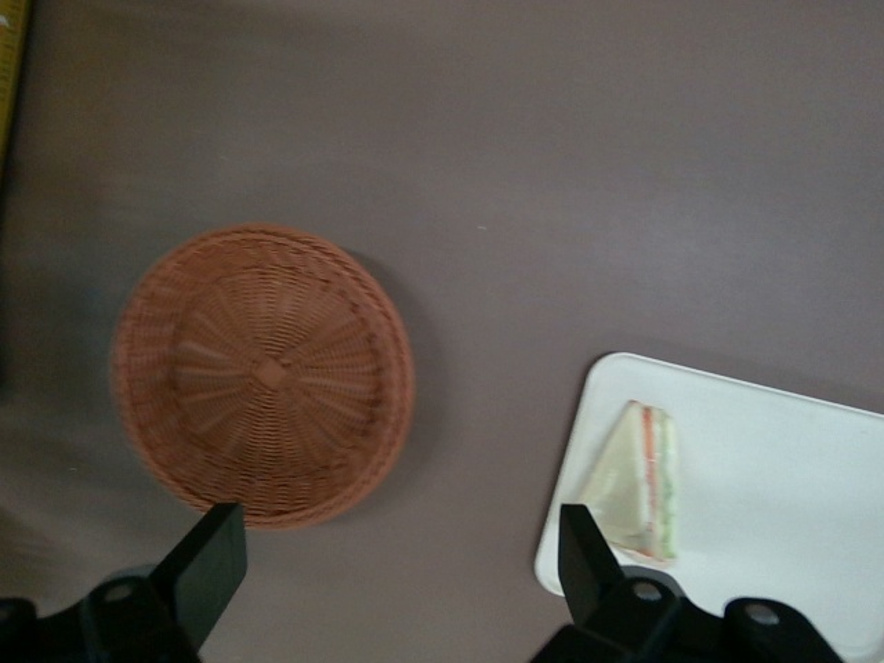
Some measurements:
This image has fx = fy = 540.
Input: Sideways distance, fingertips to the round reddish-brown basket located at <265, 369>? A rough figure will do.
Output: Left 17cm.
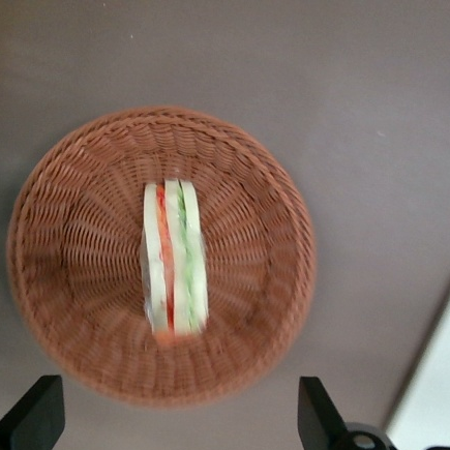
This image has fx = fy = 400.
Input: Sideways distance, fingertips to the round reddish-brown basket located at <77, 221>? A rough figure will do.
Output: Left 13cm.
